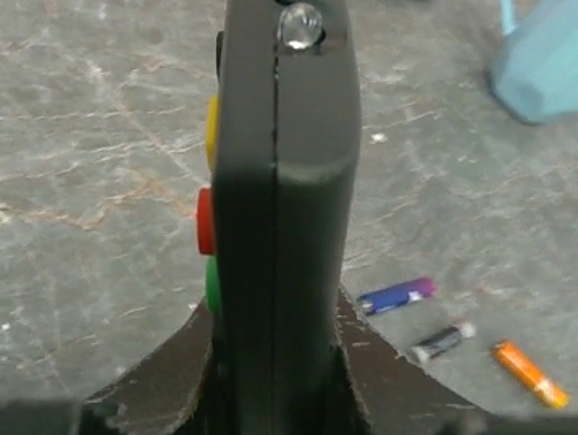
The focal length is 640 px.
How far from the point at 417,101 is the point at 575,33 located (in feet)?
0.351

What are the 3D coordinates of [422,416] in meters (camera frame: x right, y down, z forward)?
(0.015, 0.023, 0.073)

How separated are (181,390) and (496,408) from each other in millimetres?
257

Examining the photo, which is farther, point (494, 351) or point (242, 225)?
point (494, 351)

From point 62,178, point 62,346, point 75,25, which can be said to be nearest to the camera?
point 62,346

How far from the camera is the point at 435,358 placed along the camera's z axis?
299 mm

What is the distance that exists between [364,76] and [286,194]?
351 mm

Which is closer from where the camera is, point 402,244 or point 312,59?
point 312,59

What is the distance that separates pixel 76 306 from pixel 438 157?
0.785ft

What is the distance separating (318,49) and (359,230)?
0.259m

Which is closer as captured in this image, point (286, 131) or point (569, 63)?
point (286, 131)

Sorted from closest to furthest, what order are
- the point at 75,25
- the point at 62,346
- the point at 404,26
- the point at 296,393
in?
the point at 296,393
the point at 62,346
the point at 75,25
the point at 404,26

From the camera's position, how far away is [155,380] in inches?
3.35

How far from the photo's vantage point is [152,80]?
304 millimetres

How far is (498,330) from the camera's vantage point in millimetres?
331

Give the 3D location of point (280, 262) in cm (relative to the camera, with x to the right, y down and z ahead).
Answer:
(-0.1, 0.4, 6.1)

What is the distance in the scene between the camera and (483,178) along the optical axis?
0.397 meters

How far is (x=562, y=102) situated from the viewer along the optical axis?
0.432 m

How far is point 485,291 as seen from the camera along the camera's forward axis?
341 mm

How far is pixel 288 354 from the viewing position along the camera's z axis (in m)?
0.074

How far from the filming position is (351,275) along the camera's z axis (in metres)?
0.300

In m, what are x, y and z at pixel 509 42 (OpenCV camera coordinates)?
(0.155, -0.122, 0.441)
